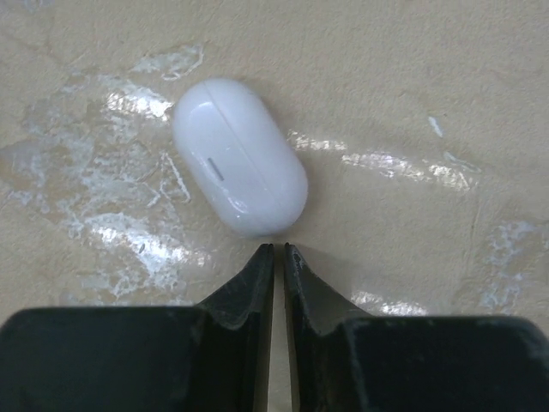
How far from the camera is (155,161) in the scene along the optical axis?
0.153m

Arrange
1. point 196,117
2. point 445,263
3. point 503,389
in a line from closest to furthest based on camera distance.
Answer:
point 503,389, point 196,117, point 445,263

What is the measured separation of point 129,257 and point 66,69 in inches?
3.58

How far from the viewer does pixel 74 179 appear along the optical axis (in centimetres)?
15.7

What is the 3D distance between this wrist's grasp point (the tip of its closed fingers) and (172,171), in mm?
60

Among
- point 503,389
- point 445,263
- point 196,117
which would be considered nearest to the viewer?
point 503,389

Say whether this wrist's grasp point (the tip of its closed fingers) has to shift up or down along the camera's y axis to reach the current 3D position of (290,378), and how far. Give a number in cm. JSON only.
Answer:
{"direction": "down", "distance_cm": 6.1}

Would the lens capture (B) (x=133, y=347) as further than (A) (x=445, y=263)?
No

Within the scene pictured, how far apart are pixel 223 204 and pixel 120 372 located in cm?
10.3

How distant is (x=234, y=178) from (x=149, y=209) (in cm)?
5.3

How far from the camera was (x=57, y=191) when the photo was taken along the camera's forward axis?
0.159 meters

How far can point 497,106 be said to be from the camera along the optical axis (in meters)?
0.139

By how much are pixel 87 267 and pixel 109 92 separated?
8.3 centimetres

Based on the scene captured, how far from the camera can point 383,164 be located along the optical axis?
0.475 ft

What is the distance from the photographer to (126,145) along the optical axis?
0.503 ft

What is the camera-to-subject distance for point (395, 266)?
14.9cm

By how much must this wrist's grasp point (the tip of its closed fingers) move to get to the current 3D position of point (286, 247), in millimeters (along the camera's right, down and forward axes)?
(3, -3, -12)

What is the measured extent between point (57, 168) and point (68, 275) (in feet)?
0.170

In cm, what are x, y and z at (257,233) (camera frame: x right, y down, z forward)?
(-0.9, 0.9, 13.6)

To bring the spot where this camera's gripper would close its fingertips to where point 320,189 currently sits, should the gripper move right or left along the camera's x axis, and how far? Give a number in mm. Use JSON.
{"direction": "right", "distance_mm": 18}

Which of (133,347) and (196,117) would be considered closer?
(133,347)

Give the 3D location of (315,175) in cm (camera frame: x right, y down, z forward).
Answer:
(1.5, -1.6, 14.8)

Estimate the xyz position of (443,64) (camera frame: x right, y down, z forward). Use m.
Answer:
(0.067, -0.061, 0.139)

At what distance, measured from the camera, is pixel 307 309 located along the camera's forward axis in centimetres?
7.7

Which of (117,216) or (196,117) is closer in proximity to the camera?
(196,117)

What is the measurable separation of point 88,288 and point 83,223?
0.032 metres

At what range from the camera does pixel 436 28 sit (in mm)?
137
